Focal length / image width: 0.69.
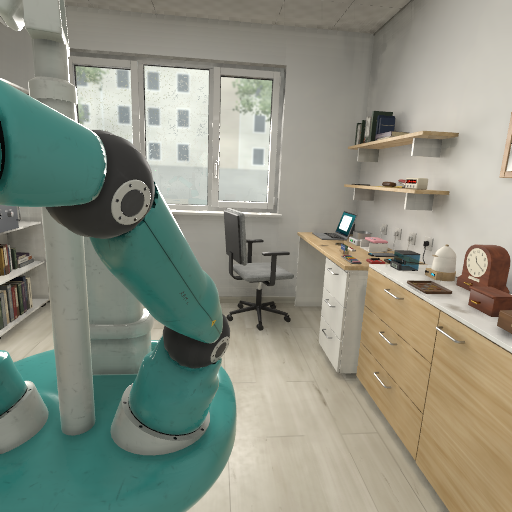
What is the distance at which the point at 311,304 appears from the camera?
11.784 feet

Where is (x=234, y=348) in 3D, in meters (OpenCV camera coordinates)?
(-0.160, 0.689, 2.654)

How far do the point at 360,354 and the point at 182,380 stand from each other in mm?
1868

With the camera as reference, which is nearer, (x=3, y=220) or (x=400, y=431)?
(x=400, y=431)

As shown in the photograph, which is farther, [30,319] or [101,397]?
[30,319]

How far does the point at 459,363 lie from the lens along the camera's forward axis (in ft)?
4.322

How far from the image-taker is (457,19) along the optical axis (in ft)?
6.810

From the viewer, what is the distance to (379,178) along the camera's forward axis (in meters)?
3.036

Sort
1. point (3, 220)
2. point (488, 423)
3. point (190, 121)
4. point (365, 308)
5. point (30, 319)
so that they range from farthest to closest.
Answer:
point (190, 121) → point (30, 319) → point (3, 220) → point (365, 308) → point (488, 423)

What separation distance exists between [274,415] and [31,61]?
10.886ft

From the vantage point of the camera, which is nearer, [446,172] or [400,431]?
[400,431]

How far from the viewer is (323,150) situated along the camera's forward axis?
3.365 metres

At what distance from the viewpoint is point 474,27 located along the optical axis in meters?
1.936

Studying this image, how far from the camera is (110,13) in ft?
9.632

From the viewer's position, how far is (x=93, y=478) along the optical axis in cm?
50.3

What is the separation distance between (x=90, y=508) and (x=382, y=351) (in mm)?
1717

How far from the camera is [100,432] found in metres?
0.587

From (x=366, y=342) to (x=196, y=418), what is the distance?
1.748 m

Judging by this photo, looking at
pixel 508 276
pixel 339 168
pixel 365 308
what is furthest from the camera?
pixel 339 168

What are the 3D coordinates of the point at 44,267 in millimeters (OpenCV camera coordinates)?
(-1945, 106, 3277)

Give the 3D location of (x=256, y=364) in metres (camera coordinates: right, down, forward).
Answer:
(0.003, 0.743, 2.442)

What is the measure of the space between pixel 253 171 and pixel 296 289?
2.203m

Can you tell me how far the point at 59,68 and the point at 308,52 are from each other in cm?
319.1
